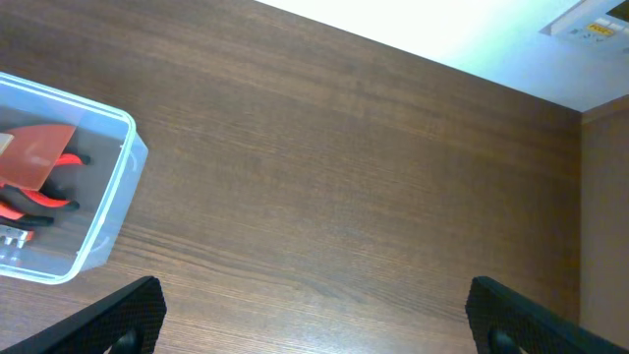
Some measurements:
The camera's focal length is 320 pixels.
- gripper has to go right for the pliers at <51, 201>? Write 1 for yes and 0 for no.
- 0
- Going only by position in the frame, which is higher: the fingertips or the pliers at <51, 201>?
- the pliers at <51, 201>
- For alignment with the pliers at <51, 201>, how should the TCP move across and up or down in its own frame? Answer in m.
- 0.308m to the left, 0.110m down
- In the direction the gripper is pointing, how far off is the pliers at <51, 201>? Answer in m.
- ~0.252m
